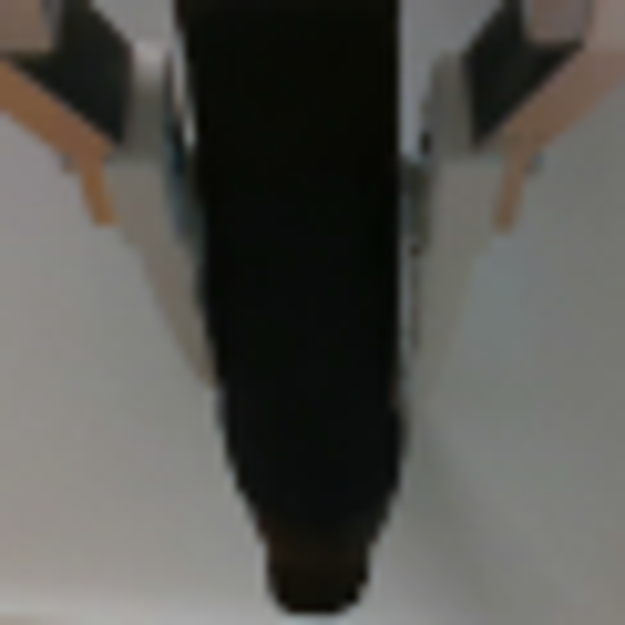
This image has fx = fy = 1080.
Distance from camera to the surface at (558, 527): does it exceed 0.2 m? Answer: Yes
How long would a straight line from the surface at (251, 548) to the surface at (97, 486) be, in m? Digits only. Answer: 0.071
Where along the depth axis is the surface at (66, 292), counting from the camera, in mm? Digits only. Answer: 397
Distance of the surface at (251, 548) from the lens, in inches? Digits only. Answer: 18.2
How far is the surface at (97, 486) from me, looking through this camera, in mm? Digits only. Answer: 449
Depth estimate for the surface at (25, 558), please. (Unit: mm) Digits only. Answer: 471
